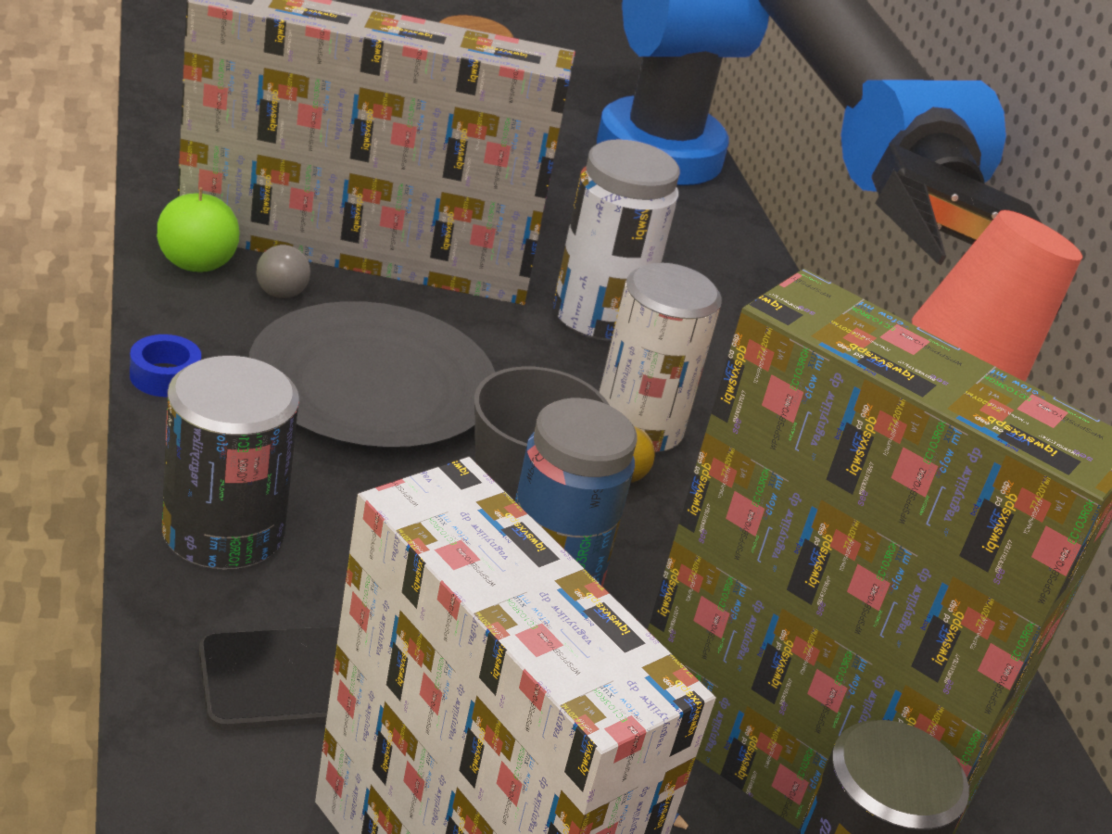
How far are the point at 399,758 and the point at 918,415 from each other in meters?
0.28

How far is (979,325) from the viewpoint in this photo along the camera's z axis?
3.378 ft

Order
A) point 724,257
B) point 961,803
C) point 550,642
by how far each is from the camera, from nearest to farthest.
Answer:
point 550,642, point 961,803, point 724,257

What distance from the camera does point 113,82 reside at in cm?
280.4

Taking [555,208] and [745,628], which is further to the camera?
[555,208]

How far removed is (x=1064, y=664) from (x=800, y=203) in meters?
0.70

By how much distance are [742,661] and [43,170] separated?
197.8 centimetres

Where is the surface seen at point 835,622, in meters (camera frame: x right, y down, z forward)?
(0.140, 0.103, 0.794)

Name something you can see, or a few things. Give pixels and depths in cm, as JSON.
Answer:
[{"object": "can", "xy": [228, 461], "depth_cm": 89.5}, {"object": "ball", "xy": [283, 271], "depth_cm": 116.8}]

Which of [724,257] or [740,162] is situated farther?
[740,162]

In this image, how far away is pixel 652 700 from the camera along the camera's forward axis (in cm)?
63.1

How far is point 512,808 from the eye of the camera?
0.67m

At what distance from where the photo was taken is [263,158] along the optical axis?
1.19m

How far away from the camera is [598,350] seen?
121.6cm

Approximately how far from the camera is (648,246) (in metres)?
1.18

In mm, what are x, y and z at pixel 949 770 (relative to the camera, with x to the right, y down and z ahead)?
(186, 167, 751)

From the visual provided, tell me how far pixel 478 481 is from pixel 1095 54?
0.78 meters

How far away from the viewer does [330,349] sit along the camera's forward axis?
1145 mm
